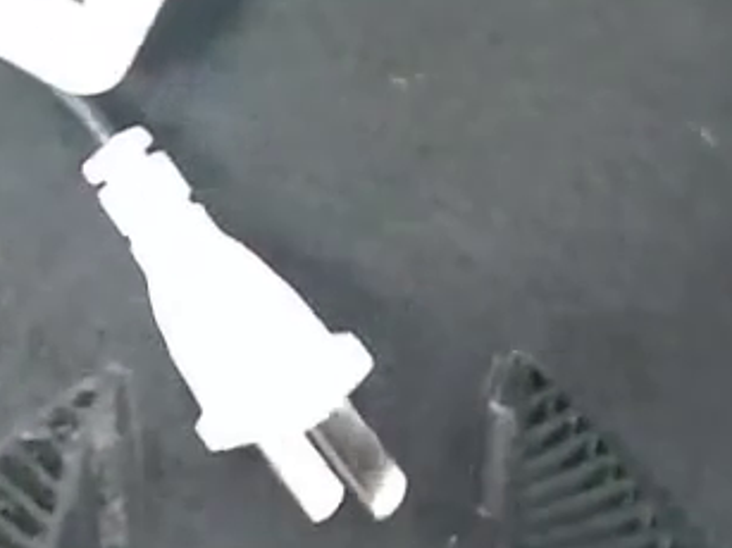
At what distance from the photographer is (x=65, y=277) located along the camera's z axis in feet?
0.429

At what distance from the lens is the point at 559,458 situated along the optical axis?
0.111 meters

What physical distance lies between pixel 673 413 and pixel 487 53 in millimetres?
55

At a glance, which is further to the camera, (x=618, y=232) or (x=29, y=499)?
(x=618, y=232)

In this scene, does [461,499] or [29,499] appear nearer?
[29,499]

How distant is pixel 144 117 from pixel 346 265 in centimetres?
3.1

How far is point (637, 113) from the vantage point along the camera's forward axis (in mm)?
137

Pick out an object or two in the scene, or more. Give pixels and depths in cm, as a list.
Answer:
- white two-prong plug (237, 332): 11.5 cm

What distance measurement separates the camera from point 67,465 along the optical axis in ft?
0.344

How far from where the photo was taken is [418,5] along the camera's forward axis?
12.9 centimetres

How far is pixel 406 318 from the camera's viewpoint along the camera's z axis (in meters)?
0.140

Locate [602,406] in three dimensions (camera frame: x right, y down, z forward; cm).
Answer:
(3.1, 1.7, 14.8)

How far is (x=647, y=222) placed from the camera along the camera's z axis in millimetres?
142

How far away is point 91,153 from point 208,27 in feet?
0.067

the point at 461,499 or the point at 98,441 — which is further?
the point at 461,499

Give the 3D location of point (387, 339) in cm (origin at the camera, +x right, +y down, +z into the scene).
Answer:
(0.3, 0.8, 14.0)

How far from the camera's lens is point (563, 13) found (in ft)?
0.434
